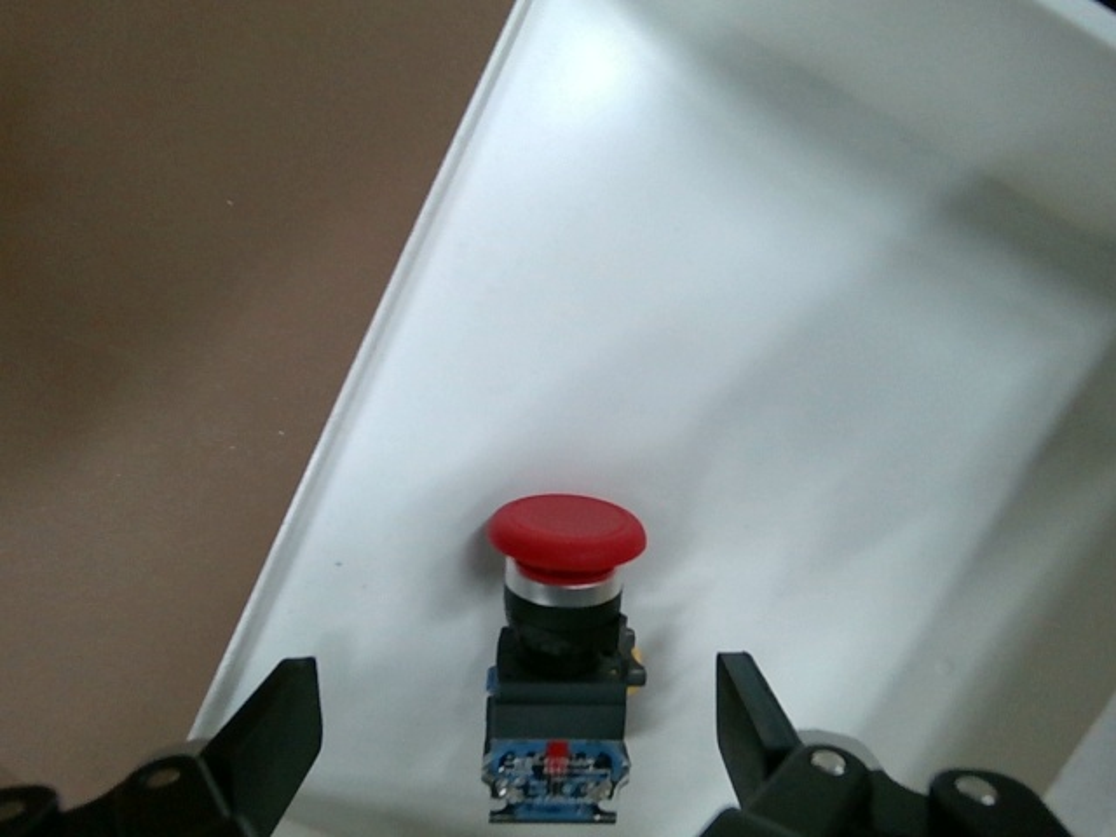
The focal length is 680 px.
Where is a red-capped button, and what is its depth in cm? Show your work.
Position in the image: (567, 539)
Opposite edges: (490, 539), (646, 539)
Span in the image = 646 - 490 = 156 px
Actual span ~ 3.9 cm
Depth = focal length * actual span / span in the image = 680 * 3.9 / 156 = 17.0 cm
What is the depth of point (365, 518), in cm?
19.1
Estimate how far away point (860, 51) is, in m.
0.161
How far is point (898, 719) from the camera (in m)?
0.206
